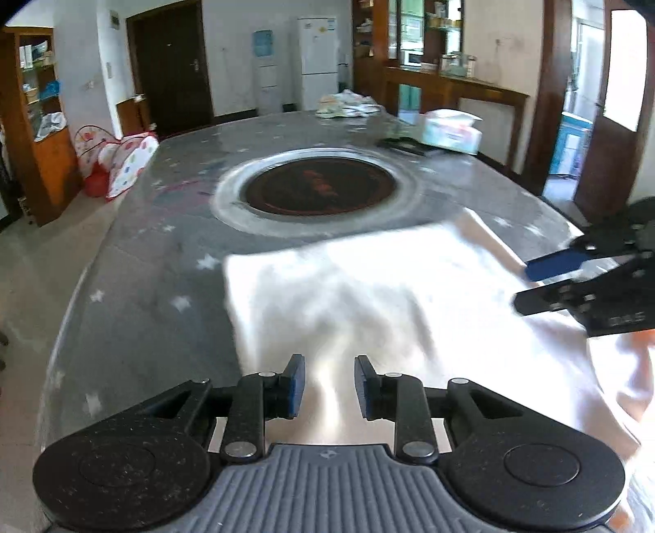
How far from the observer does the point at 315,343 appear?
216 millimetres

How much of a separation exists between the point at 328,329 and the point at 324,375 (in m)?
0.042

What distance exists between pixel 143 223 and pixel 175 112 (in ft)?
13.883

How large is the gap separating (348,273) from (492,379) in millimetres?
152

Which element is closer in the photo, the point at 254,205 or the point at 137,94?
the point at 254,205

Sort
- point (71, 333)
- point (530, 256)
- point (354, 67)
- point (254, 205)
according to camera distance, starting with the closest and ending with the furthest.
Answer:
point (71, 333) < point (530, 256) < point (254, 205) < point (354, 67)

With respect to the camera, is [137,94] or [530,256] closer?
[530,256]

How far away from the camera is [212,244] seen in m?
0.328

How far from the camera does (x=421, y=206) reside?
1.249ft

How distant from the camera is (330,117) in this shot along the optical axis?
78.3 centimetres

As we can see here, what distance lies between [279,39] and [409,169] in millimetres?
4112

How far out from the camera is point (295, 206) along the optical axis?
38.9cm

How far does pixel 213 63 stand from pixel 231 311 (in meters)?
4.444

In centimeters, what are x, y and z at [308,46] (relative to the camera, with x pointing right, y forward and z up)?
(-27.2, 292.4, 303.1)

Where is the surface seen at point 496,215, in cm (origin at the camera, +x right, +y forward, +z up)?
(22.9, 36.6, 10.0)

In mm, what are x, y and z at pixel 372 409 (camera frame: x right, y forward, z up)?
(15, 100, -43)

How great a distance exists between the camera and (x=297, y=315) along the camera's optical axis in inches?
9.34

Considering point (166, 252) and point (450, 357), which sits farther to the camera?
point (166, 252)

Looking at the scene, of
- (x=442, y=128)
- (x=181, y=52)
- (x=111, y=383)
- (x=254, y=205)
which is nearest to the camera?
(x=111, y=383)

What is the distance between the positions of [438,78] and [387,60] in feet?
8.338

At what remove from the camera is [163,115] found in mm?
3301

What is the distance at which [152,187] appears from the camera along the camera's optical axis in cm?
48.3

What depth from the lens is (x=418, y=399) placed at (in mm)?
83
